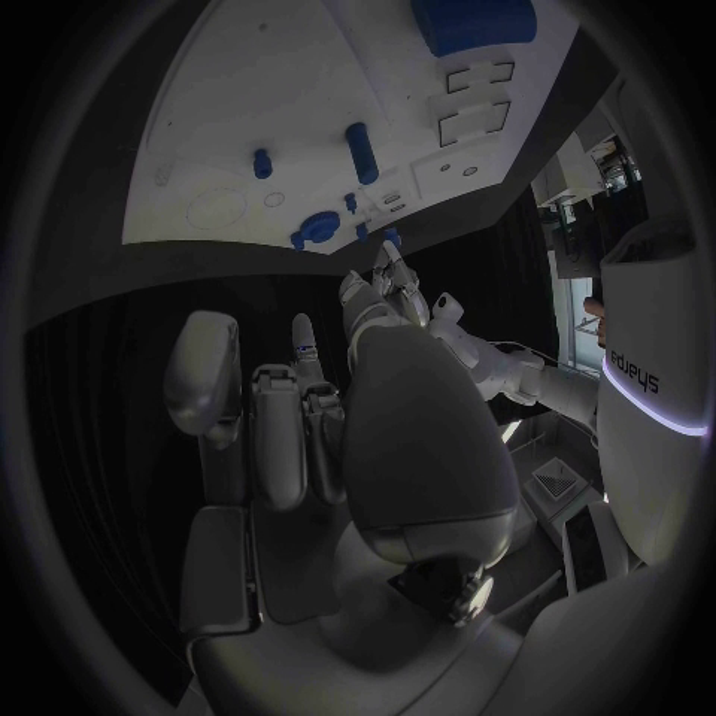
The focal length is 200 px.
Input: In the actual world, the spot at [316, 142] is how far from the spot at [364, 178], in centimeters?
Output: 4.5 centimeters.
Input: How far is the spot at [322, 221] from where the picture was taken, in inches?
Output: 10.1 inches.
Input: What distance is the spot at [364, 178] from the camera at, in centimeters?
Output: 12.3 centimeters.
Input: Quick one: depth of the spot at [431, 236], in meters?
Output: 0.556 meters.
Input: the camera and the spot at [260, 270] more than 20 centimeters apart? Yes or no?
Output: Yes.
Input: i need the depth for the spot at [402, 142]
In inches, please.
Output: 6.1 inches.
